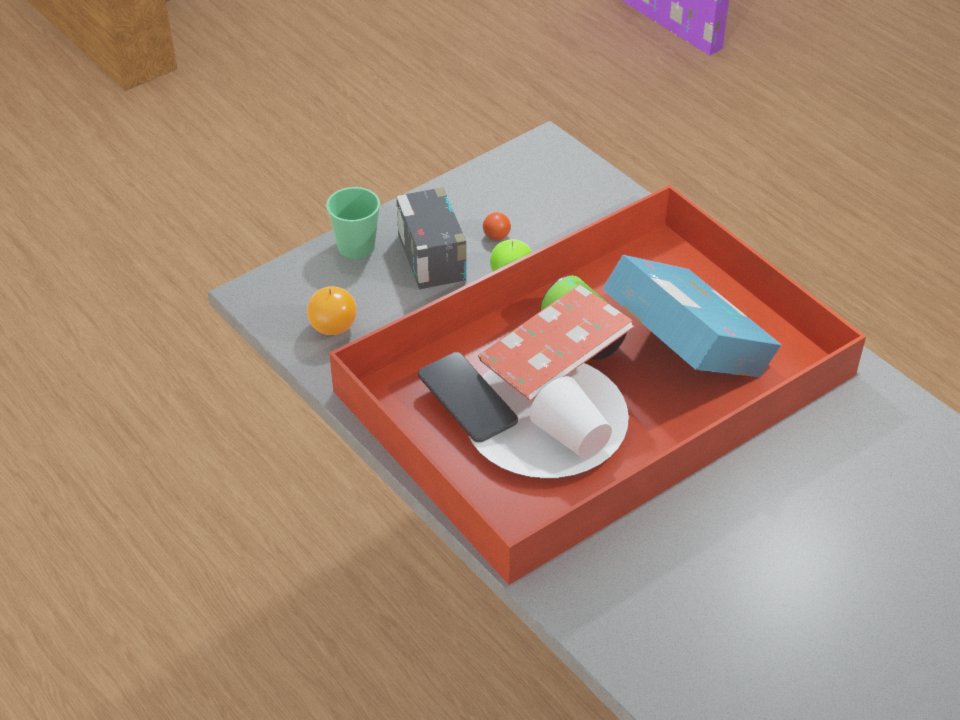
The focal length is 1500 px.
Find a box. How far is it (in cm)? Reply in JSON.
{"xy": [431, 238], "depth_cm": 215.4}
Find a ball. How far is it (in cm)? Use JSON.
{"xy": [496, 226], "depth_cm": 223.9}
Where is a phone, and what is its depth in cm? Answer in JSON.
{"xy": [468, 397], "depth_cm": 200.2}
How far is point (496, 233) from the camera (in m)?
2.242
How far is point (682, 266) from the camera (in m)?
2.224
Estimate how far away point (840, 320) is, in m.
2.041
